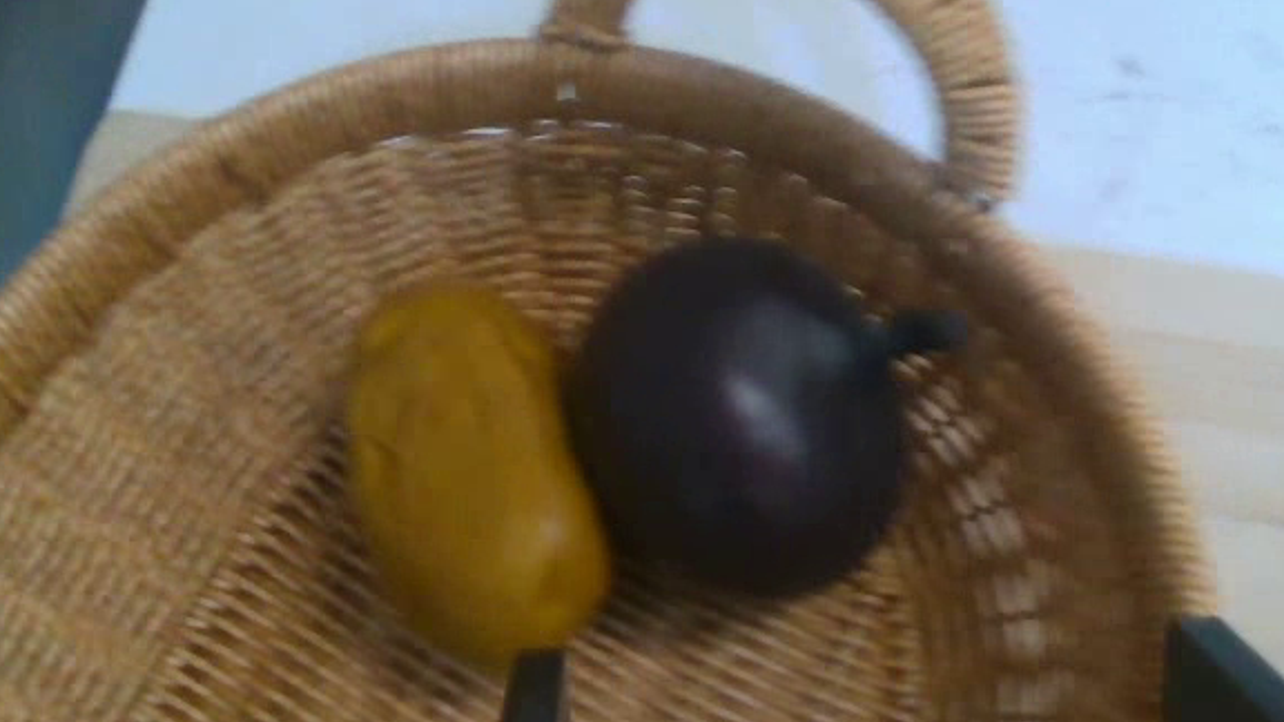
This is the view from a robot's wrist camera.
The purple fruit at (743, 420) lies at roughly 27.0 cm from the camera.
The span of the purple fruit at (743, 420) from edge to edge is 7.5 cm.
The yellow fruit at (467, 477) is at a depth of 28.1 cm.
